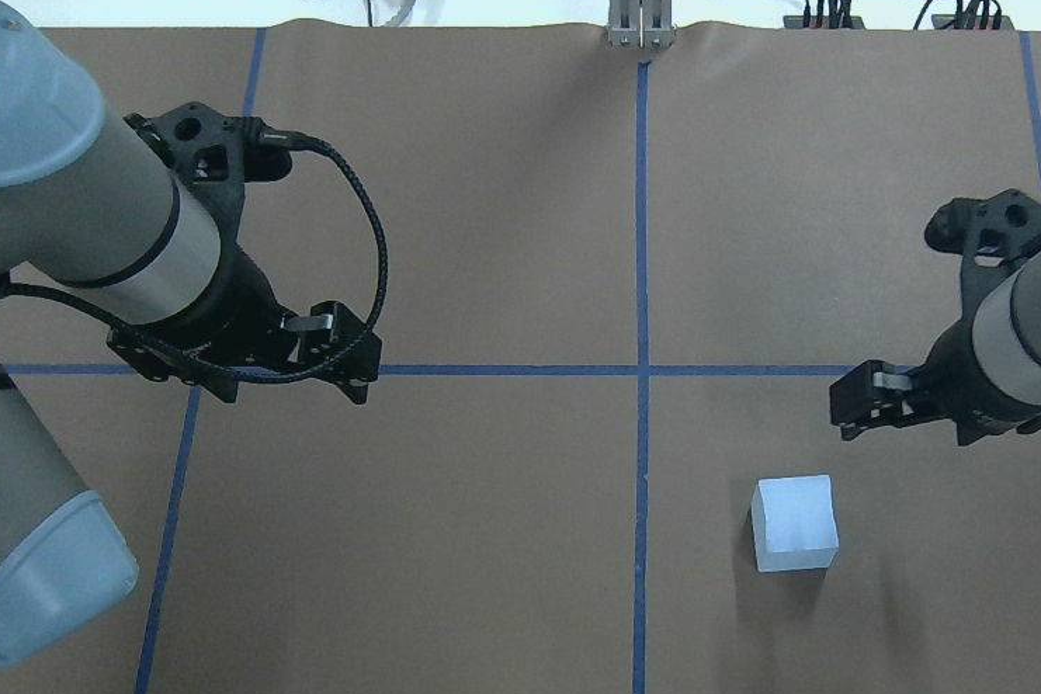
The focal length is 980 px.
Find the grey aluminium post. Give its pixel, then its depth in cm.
(639, 16), 99.1 cm
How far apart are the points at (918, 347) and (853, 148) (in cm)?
23.2
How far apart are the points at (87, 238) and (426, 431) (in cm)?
45.7
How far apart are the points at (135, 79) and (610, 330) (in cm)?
57.5
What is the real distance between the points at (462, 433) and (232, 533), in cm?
21.1
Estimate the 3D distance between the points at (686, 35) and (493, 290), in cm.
35.7
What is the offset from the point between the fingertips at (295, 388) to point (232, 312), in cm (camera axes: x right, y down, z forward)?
2.3, -2.5, -15.0
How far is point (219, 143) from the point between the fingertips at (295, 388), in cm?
18.3
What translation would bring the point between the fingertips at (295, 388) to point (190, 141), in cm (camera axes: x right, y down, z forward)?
-0.4, -11.9, -14.0
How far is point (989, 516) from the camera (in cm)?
85.4
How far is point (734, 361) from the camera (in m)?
0.90
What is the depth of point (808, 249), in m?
0.95
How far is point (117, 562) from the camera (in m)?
0.43
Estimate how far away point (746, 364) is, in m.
0.90
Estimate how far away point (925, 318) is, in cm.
92.6
